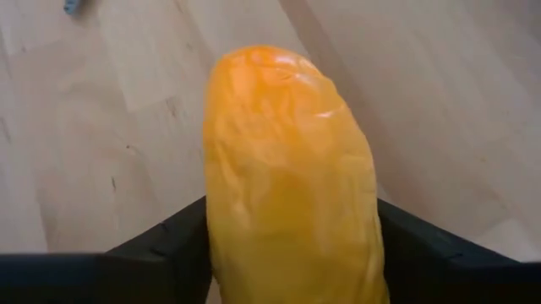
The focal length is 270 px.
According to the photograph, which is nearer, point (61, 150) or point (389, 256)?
point (389, 256)

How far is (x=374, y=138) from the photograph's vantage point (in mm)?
126

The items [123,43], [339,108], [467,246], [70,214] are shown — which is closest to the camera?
[467,246]

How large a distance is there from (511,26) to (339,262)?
169 mm

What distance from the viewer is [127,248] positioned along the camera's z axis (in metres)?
0.061

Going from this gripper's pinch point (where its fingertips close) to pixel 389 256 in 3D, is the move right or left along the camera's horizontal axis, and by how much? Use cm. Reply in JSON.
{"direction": "right", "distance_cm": 2.4}

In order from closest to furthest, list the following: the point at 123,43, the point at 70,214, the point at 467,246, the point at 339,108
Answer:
the point at 467,246
the point at 339,108
the point at 70,214
the point at 123,43

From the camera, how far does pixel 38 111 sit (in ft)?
0.417

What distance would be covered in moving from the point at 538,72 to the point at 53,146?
0.238 m

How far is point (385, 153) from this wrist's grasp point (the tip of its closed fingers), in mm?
49

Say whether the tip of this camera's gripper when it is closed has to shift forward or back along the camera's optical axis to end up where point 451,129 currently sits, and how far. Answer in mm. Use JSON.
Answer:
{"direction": "forward", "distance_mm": 20}

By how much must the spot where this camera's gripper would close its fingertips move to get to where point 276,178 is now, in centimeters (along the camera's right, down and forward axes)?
(-0.8, -1.2, -3.8)

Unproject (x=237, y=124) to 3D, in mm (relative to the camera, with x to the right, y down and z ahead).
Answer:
(-9, -8, 78)

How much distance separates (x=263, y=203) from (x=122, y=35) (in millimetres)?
127

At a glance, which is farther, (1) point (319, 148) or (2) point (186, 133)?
(2) point (186, 133)

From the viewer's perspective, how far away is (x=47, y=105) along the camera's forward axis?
0.128 meters

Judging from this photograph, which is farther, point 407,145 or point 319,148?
point 407,145

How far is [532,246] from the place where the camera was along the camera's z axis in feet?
0.372

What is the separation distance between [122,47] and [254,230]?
0.405 ft

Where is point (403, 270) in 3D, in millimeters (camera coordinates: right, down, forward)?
(36, 31, 72)

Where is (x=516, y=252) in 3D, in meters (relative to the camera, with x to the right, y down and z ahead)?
(0.102, 0.041, 0.112)

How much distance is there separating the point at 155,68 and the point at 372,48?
0.363 ft

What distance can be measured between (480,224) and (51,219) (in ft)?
0.591

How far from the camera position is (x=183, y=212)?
0.082 metres

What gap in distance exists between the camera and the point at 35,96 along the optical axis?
0.129 meters

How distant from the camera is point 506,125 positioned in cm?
13.0

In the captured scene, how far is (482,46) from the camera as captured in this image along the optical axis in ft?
0.471
